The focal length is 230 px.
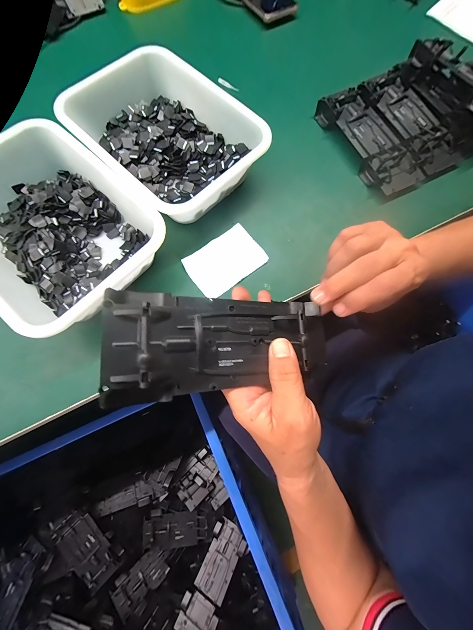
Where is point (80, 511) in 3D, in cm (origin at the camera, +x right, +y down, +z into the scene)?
(-35.2, 44.4, 52.3)

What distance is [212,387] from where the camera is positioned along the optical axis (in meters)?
0.164

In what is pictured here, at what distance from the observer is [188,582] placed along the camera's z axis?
0.560 metres

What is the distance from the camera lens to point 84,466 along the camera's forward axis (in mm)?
548

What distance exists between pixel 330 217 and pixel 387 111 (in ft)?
0.679

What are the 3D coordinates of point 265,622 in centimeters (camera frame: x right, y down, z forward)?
(6.2, 66.0, 49.7)

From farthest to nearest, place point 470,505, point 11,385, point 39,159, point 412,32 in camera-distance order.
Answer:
point 412,32 → point 39,159 → point 11,385 → point 470,505

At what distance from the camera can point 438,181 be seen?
360mm

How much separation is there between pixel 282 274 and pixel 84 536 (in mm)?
697

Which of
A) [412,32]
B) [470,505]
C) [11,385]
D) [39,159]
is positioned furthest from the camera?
[412,32]

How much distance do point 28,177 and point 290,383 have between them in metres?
0.435

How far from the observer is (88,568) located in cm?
48.8

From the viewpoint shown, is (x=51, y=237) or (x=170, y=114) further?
(x=170, y=114)

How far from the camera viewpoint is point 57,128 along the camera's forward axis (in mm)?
287

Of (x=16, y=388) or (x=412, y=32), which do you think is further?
(x=412, y=32)

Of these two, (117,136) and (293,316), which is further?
(117,136)

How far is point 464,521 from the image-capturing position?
6.07 inches

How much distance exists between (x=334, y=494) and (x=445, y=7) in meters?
0.971

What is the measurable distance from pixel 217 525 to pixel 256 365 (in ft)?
2.056

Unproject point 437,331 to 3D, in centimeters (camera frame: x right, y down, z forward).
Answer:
(73.3, 6.0, 84.5)

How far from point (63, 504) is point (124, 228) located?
2.058 ft

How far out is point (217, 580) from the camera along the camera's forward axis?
521mm

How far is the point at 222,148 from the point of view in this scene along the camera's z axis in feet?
1.117
